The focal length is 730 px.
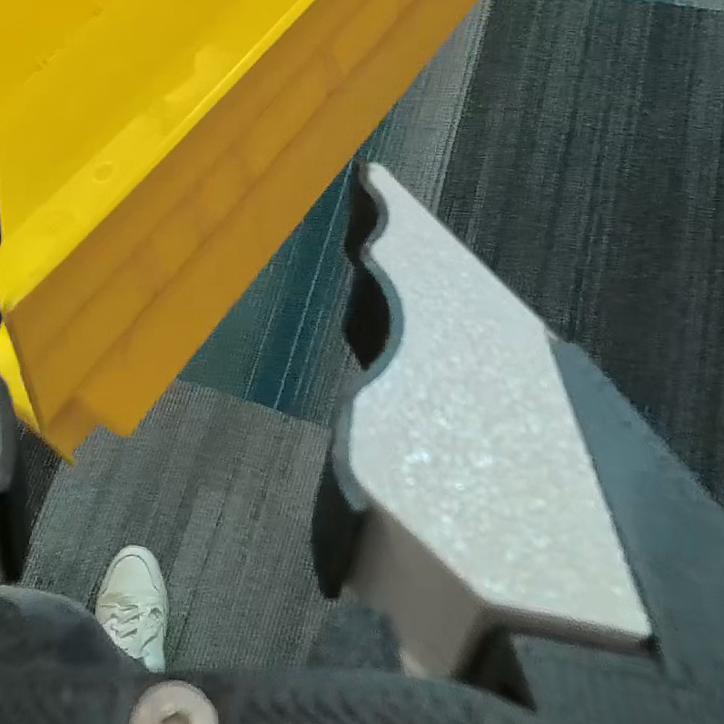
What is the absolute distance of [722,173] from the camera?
1330 millimetres

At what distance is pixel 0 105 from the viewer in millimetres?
325

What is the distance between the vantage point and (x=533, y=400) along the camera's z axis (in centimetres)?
9.0

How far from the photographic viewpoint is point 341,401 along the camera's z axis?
120.0cm

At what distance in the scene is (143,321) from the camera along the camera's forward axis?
21.2cm

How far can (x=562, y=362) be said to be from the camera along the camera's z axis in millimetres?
96

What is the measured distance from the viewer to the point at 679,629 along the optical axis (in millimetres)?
74
